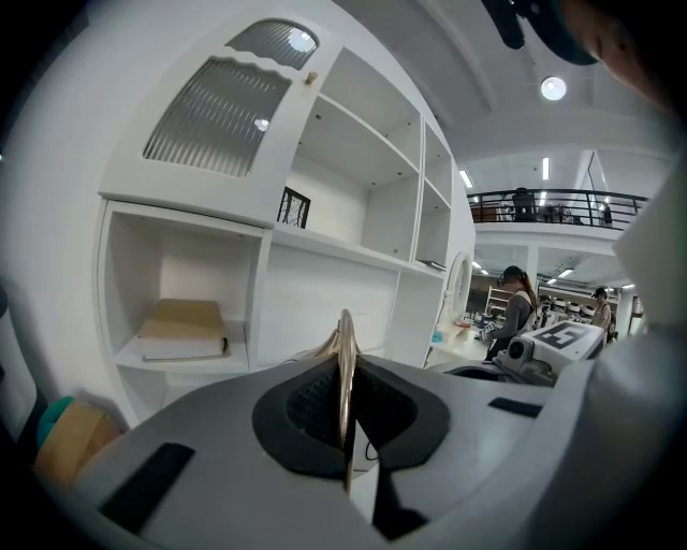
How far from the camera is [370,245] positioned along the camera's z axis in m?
0.606

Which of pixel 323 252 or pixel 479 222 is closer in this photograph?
pixel 323 252

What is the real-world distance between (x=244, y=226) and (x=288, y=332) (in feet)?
1.327

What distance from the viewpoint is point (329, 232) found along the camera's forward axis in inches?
22.17

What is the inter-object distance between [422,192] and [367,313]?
1.768 feet

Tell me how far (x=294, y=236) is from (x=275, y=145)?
16.3cm

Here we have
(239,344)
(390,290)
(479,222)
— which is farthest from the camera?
(479,222)

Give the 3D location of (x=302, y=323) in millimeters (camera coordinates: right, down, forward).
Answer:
(-149, 174, 544)

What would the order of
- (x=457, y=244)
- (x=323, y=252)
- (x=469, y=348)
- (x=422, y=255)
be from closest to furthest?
(x=323, y=252) < (x=422, y=255) < (x=469, y=348) < (x=457, y=244)

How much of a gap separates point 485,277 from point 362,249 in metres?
6.253

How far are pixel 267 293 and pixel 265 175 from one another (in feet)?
1.144

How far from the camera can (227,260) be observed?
1.284 ft

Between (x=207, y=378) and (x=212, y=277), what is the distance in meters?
0.283

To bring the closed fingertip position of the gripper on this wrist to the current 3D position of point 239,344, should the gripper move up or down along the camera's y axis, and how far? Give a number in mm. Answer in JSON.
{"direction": "down", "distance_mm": 101}

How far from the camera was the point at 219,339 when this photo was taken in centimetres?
23.8

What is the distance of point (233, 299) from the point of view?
412 mm

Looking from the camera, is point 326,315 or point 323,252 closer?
point 323,252

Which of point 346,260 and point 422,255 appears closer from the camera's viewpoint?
point 346,260

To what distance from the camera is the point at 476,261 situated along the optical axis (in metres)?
4.195

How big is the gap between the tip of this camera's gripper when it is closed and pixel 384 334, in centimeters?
79.9

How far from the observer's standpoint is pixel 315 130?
349 millimetres

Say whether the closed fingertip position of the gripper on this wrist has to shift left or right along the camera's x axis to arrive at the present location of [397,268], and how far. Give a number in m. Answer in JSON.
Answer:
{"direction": "right", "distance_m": 0.183}

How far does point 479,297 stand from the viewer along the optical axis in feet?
15.123

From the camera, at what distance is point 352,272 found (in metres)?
0.645

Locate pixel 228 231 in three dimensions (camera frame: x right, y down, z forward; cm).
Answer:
(-18.6, -6.9, 22.2)

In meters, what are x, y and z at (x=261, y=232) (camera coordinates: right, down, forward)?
(-0.132, -0.067, 0.237)

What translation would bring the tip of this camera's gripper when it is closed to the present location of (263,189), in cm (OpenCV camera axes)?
(-13.2, -18.3, 10.6)
